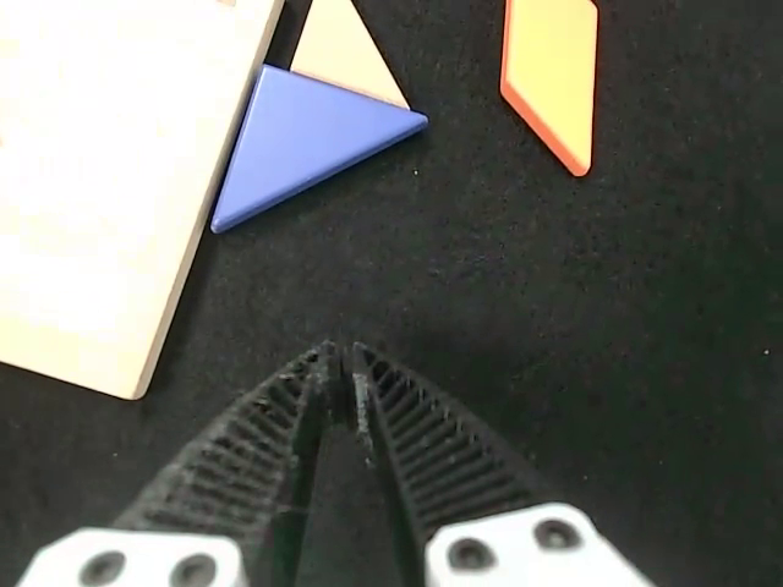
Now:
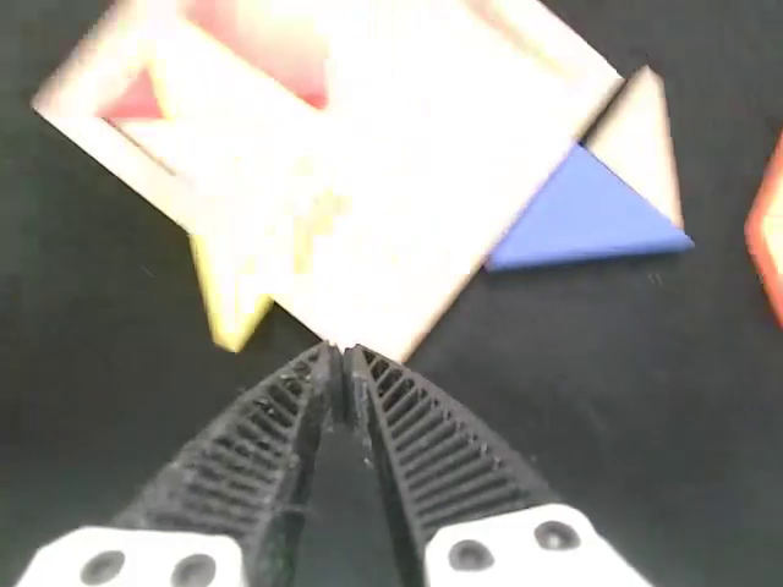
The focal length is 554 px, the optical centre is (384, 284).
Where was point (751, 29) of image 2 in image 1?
out of view
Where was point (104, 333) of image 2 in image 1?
out of view
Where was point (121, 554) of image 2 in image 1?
on the gripper
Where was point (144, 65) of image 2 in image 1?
out of view
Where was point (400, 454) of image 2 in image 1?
on the gripper
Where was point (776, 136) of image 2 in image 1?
out of view
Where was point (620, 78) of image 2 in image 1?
out of view
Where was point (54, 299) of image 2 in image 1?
out of view
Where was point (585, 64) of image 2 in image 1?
out of view
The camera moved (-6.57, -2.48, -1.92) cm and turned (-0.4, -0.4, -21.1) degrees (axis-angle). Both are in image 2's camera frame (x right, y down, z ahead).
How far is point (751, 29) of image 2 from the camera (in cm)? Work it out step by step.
In image 1: out of view, so can't triangulate
Estimated depth ~ 18.6 cm
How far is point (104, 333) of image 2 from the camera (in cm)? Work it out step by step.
In image 1: out of view, so can't triangulate
Estimated depth ~ 16.5 cm
